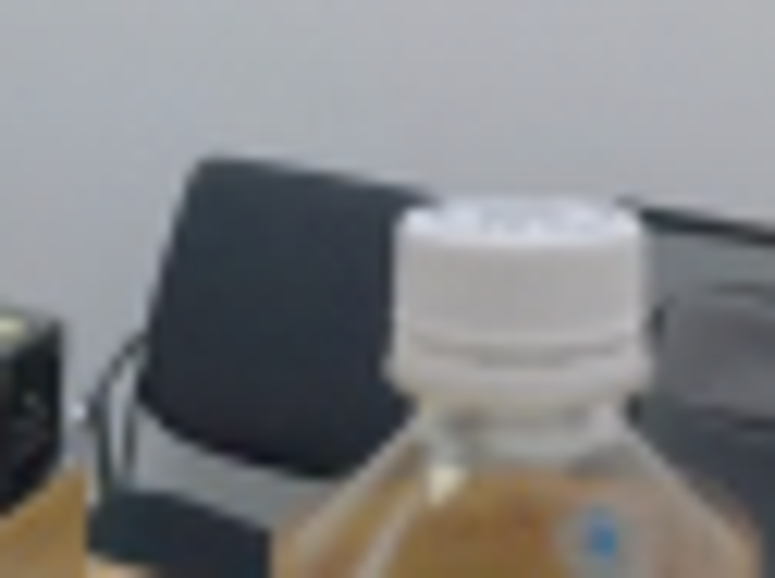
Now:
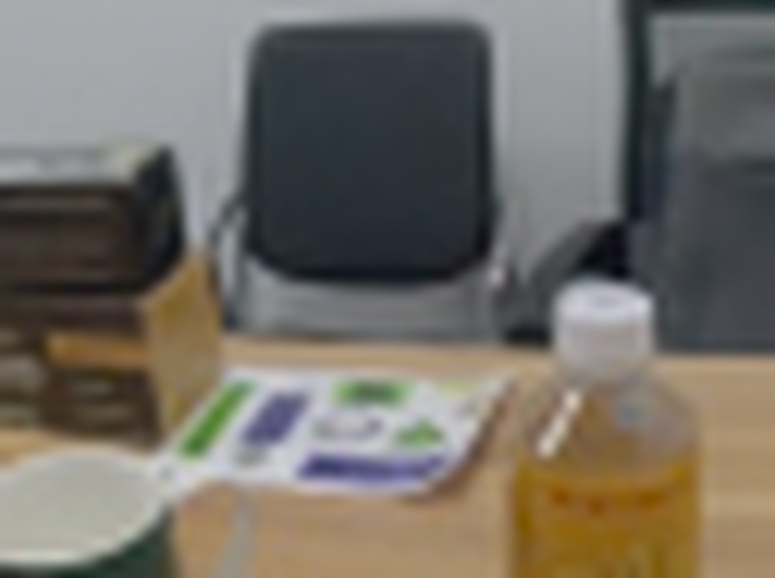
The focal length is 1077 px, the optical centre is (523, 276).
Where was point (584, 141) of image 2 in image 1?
hidden
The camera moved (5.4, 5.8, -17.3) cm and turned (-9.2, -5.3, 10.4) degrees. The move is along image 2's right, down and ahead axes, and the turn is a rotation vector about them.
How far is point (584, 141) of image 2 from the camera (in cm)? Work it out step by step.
Same point in image 1: hidden, so can't triangulate
Estimated depth ≈ 174.3 cm
